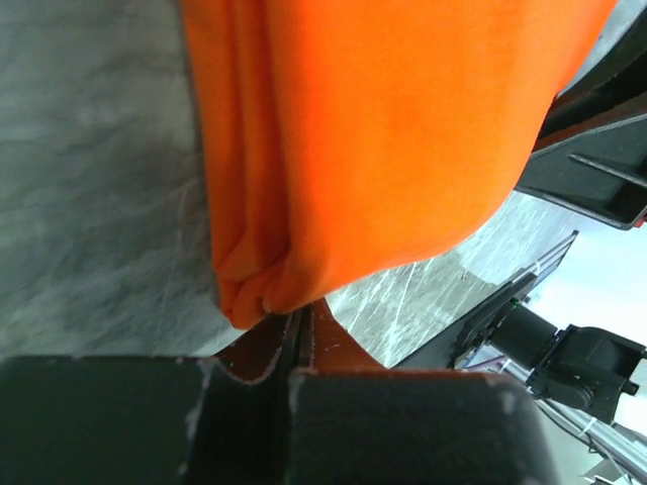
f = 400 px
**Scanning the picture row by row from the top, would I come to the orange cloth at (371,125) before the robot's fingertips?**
yes

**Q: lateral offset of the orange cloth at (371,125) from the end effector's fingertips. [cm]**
right by 1.8

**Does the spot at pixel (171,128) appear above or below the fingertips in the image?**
above

